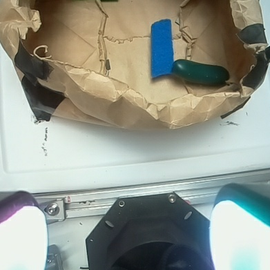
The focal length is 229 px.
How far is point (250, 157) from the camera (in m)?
0.290
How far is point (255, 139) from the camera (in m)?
0.292
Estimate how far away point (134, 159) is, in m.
0.295
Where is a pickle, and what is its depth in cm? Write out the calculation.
Pixel: (201, 72)
Endpoints: (173, 68), (228, 79)
Apparent size = sqrt((228 - 173)^2 + (79 - 68)^2) = 56 px
True size: about 7.0 cm
Distance from the camera = focal length * true size / apparent size = 229 * 7.0 / 56 = 28.6 cm
